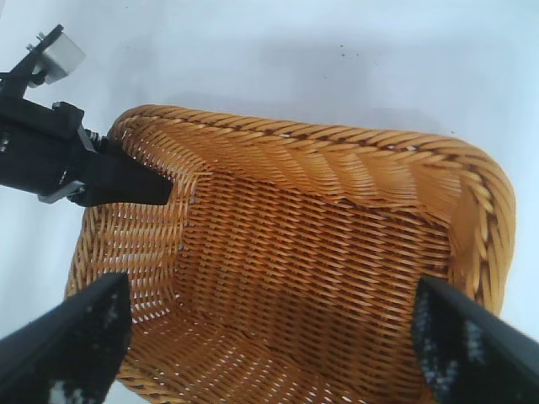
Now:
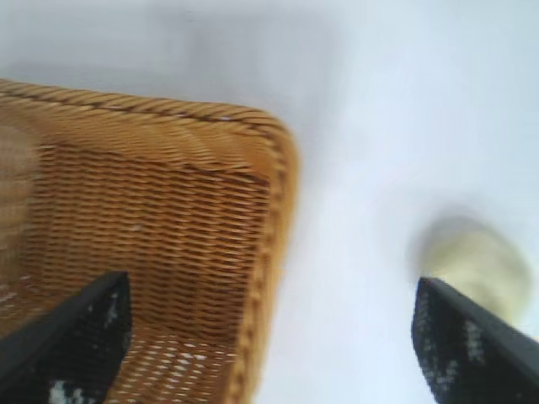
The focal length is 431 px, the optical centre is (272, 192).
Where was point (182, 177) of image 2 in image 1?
[338, 212]
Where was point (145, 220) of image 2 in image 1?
[298, 253]
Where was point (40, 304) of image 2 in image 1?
[190, 328]
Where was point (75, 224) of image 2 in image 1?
[228, 249]
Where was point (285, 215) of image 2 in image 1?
[496, 266]
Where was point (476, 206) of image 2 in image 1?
out of view
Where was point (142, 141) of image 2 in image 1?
[305, 171]
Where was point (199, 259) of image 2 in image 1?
[358, 304]
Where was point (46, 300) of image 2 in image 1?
[196, 326]
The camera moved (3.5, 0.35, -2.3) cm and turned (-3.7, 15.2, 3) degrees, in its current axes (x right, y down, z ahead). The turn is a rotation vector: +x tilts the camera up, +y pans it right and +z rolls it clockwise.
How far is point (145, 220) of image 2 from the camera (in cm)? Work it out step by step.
In image 1: (298, 253)
Lens distortion: small
Corrected for the turn = (298, 253) rotated by (3.7, -15.2, -3) degrees = (185, 227)
Parallax in x = 185 - 145 = 40 px
Pixels from centre = 185 - 272 = -87 px
Depth = (focal length * move right - pixels from centre * move ahead) / parallax = (431 * 3.5 - (-87) * (-2.3)) / 40 = (1508.5 - 200.1) / 40 = 1308.4 / 40 = 32.7 cm
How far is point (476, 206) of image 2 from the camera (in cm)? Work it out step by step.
In image 1: out of view, so can't triangulate
Depth by eye ~ 27.1 cm
